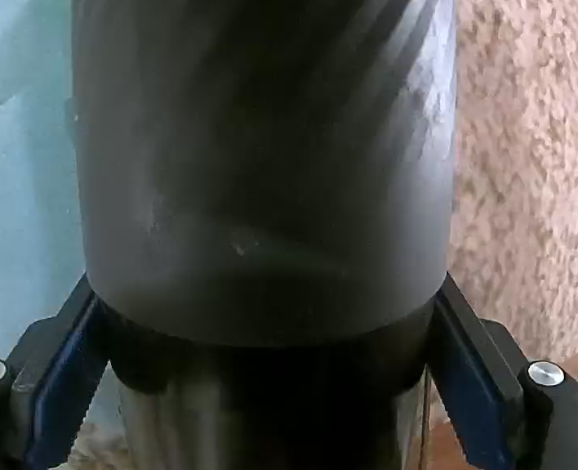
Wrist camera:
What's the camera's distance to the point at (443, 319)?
3.8 in.
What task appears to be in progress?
Grasping or moving an object.
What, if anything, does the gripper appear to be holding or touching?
The gripper appears to be holding a dark grey and black cylindrical object.
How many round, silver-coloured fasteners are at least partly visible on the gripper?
Two round, silver-coloured fasteners are at least partly visible.
